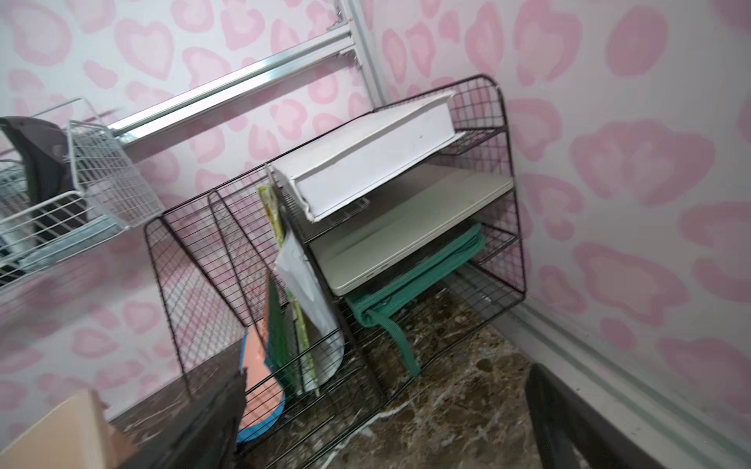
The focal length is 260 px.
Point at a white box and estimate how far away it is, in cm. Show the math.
Location: (366, 162)
Opposite edges: (290, 193), (449, 109)
Span in the image = √((449 - 290)² + (193 - 109)²) = 180 px
True span ≈ 17.2 cm
Depth = focal length · true span / span in the image = 260 · 17.2 / 180 = 24.8 cm
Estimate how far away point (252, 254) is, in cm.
51.4
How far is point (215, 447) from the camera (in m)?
0.072
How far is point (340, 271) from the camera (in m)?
0.246
